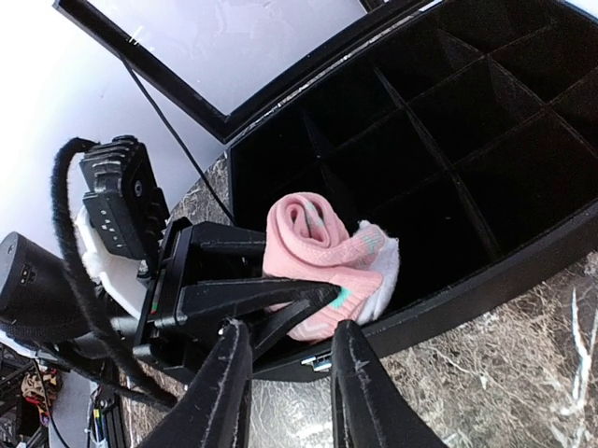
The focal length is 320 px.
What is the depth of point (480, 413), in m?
0.158
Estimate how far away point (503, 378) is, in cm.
15.9
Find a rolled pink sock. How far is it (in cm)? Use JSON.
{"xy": [323, 267], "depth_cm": 14.6}
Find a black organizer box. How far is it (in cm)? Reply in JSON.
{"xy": [522, 256], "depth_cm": 12.4}
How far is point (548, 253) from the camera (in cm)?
12.7
